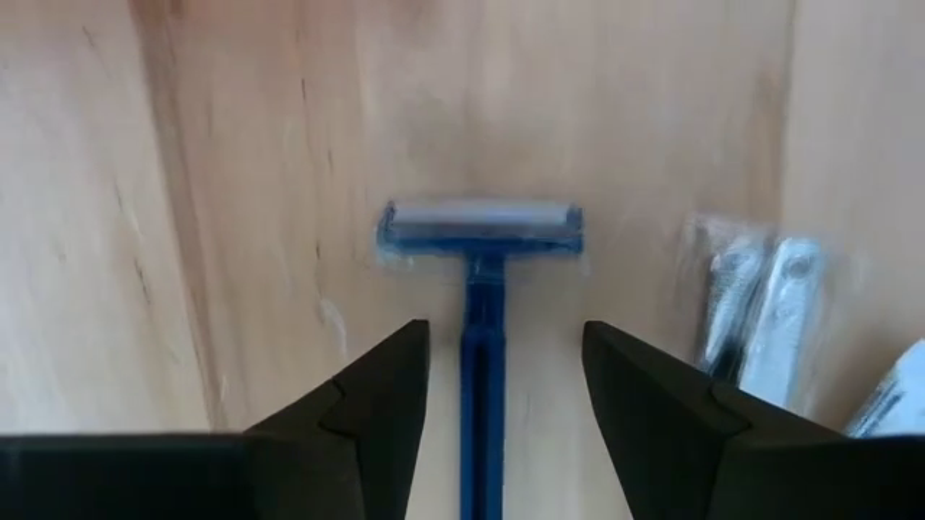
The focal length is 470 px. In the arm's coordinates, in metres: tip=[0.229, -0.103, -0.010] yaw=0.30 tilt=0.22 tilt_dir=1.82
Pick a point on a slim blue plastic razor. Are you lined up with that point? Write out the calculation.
Slim blue plastic razor: pixel (482, 275)
Going straight down, the gripper lands at: (509, 346)
Offset right in the picture ≈ -0.007 m
Offset up in the picture ≈ 0.018 m
Picture right, in the arm's axes = (cos(yaw), sin(yaw)) = (cos(0.30), sin(0.30)) = (0.955, 0.296)
Picture up, in the arm's axes = (-sin(yaw), cos(yaw)) = (-0.296, 0.955)
Move = offset right * picture right + offset up * picture up = -0.007 * (0.955, 0.296) + 0.018 * (-0.296, 0.955) = (-0.012, 0.015) m
Goal = tip + move = (0.229, -0.103) + (-0.012, 0.015) = (0.217, -0.088) m
Distance to move = sqrt((-0.012)^2 + 0.015^2) = 0.019 m
Lined up (within 0.02 m)? 0.019 < 0.02, so yes
